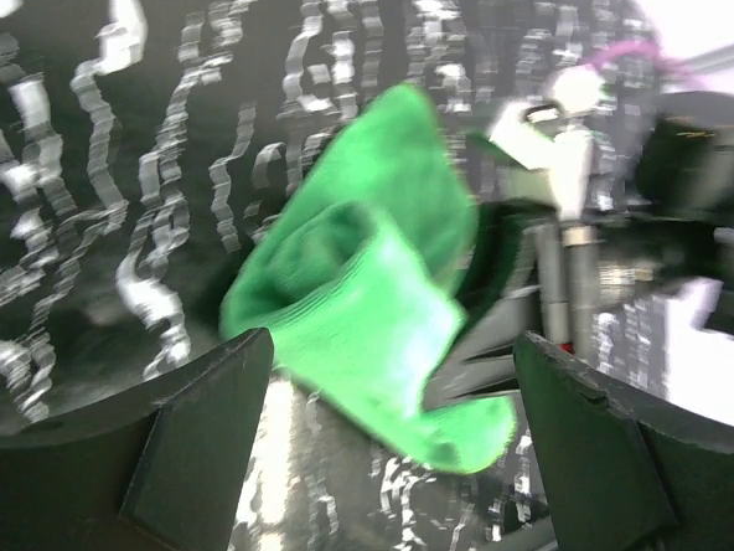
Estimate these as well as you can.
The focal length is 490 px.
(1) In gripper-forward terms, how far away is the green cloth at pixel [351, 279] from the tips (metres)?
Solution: around 0.051 metres
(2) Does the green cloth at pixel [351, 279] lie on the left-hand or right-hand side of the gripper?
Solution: left
